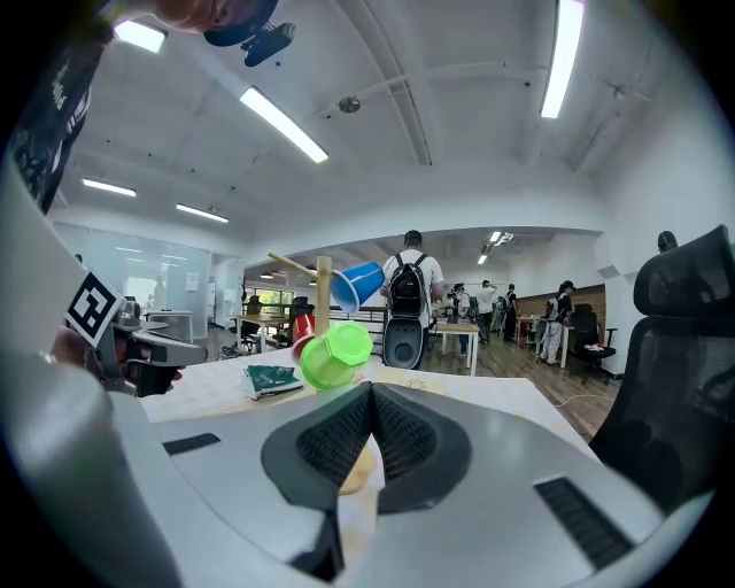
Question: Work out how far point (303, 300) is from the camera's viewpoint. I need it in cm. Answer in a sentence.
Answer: In camera coordinates, point (303, 300) has a depth of 289.4 cm.

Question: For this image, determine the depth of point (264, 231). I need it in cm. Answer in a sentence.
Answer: The range from the camera to point (264, 231) is 423.1 cm.

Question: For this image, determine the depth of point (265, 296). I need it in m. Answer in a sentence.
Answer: From the lens, point (265, 296) is about 4.865 m away.

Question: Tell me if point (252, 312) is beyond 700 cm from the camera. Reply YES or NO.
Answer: NO

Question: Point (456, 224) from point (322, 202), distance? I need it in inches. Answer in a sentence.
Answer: Point (322, 202) lies at a distance from point (456, 224) of about 107.9 in.

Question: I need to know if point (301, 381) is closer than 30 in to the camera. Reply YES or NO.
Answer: YES

